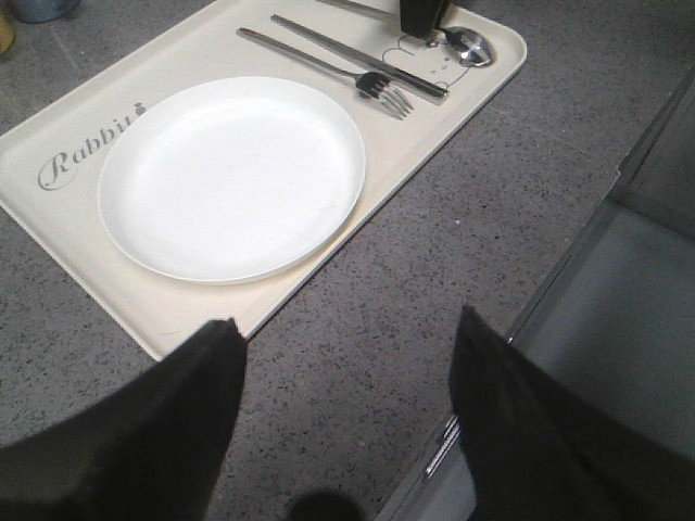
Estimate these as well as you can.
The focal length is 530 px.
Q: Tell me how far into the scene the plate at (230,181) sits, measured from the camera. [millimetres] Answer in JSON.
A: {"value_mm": 384}
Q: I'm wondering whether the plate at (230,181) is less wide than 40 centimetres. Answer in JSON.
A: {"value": true}
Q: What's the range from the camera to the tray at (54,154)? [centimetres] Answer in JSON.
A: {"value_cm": 41}
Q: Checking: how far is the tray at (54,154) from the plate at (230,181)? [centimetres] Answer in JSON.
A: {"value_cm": 15}
